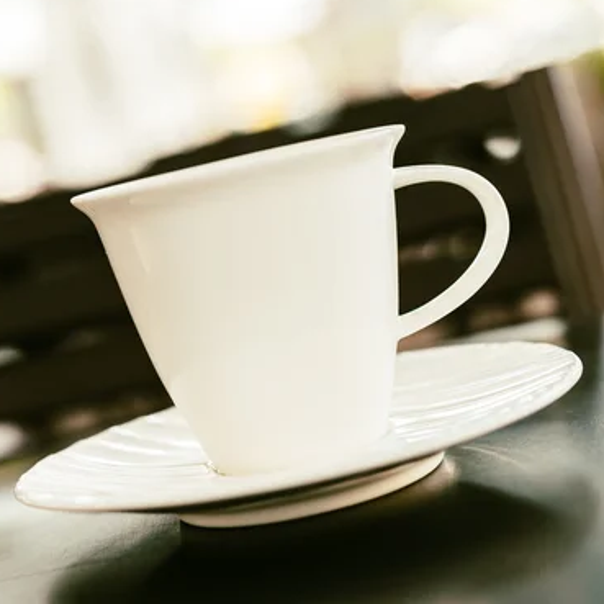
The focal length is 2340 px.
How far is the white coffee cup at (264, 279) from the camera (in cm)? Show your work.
Opposite edges: (131, 318), (511, 227)
Physical size ≈ 9.4 cm
Size in the image = √((511 - 131)² + (318 - 227)²) = 391 px
Distance from the camera = focal length × physical size / size in the image = 2340 × 9.4 / 391 = 56.3 cm
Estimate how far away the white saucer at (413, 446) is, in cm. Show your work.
Opposite edges: (21, 503), (581, 371)
Physical size ≈ 14.2 cm
Size in the image = √((581 - 21)² + (503 - 371)²) = 575 px
Distance from the camera = focal length × physical size / size in the image = 2340 × 14.2 / 575 = 57.8 cm
